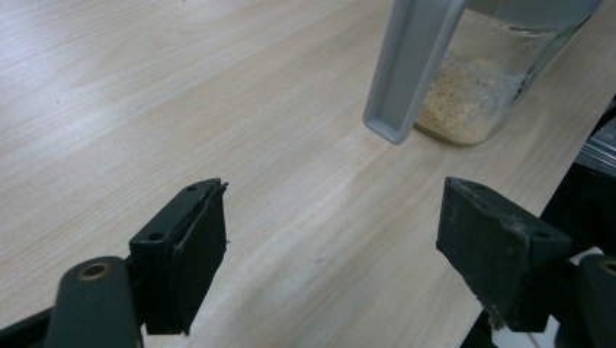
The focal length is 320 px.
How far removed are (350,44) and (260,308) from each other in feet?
0.616

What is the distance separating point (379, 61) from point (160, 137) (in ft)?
0.397

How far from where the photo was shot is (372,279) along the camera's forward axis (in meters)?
0.130

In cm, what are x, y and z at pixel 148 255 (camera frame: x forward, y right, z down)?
(6.4, -3.2, 1.7)

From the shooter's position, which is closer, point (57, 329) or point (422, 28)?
point (57, 329)

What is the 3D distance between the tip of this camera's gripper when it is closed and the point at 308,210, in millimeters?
37

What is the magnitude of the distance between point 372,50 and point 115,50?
0.179m

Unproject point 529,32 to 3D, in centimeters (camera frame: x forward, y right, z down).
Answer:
(11.6, 8.2, -5.3)

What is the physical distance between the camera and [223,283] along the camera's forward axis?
0.128 m

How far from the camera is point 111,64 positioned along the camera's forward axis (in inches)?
8.15

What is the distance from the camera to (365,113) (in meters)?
0.143

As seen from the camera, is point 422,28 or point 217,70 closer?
point 422,28

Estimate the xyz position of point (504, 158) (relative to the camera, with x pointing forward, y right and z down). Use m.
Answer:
(0.169, 0.106, -0.008)

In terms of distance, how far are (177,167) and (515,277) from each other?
0.482ft

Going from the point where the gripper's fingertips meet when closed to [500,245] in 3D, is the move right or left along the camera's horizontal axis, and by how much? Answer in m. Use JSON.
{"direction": "right", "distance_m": 0.035}

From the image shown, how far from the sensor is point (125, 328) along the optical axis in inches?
1.92

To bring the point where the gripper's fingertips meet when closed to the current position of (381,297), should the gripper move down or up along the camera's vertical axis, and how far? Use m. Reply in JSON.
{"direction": "down", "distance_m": 0.042}

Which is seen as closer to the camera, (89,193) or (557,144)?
(89,193)

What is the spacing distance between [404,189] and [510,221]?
0.085 metres

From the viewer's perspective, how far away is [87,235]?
13.7 centimetres

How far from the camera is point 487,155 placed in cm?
17.0

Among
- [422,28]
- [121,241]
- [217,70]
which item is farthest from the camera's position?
[217,70]

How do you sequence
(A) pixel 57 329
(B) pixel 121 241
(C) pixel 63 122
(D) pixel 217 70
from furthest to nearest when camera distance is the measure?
1. (D) pixel 217 70
2. (C) pixel 63 122
3. (B) pixel 121 241
4. (A) pixel 57 329

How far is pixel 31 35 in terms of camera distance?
0.223 meters

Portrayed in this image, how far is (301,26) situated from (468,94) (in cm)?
14.6

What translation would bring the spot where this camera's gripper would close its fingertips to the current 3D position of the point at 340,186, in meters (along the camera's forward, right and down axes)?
(0.043, 0.007, -0.001)

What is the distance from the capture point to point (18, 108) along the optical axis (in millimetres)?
181
